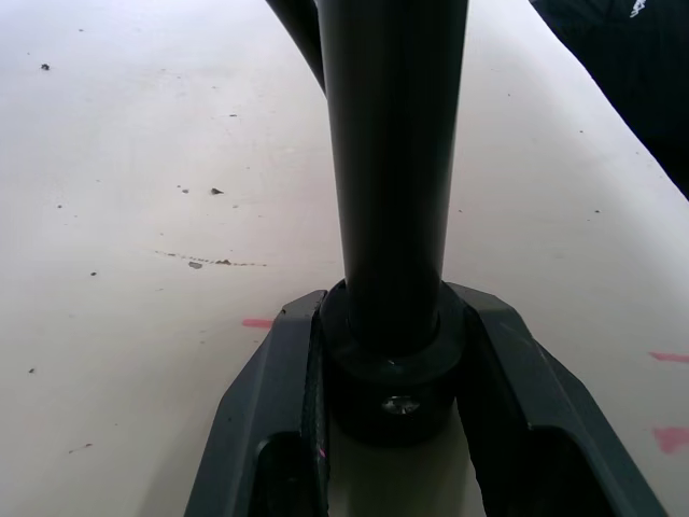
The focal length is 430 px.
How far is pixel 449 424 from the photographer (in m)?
0.088

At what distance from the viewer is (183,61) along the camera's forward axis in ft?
0.713

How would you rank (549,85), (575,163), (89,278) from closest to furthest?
(89,278) → (575,163) → (549,85)

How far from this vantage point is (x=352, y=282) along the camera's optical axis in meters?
0.070

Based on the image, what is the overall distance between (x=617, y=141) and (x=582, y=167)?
0.030m

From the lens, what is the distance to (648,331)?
0.107 metres

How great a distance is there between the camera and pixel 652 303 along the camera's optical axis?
0.114m

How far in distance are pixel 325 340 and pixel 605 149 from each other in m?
0.156

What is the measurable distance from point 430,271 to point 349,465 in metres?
0.045

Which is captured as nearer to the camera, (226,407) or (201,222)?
(226,407)

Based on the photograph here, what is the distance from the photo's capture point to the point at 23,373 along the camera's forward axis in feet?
0.317

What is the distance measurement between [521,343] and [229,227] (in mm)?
93

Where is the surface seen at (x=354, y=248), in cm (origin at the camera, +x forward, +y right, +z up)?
(6.5, 0.1, 0.2)

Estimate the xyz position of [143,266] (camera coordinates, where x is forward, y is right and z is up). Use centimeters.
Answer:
(11.9, -5.7, -0.2)

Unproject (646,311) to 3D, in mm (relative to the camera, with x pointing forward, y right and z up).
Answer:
(112, 80, -14)

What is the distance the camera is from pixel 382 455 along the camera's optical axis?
85 millimetres

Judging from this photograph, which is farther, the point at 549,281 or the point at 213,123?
the point at 213,123

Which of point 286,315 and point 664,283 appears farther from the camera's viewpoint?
point 664,283

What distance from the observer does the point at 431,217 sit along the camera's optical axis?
0.061 m

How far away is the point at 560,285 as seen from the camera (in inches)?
4.61

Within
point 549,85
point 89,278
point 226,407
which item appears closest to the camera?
point 226,407

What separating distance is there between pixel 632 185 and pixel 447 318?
0.396 ft
